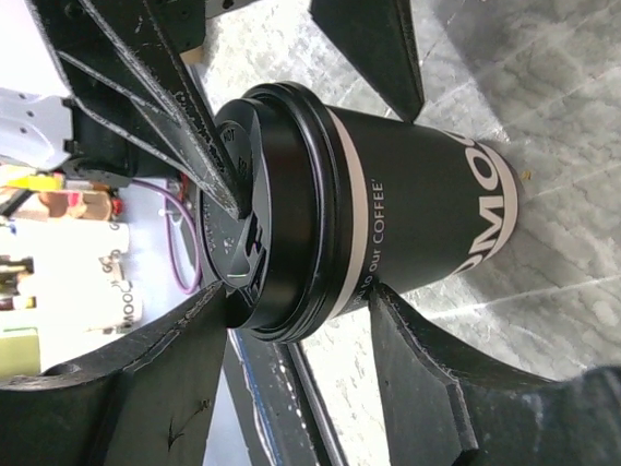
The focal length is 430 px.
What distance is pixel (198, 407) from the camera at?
I'd estimate 10.9 cm.

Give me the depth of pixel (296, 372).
Looks like 35.4 cm.

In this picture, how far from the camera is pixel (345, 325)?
Pixel (345, 325) sits about 29.5 cm away.

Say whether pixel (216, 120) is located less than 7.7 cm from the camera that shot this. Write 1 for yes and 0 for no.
0

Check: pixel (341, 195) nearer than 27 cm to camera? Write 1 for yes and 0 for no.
1

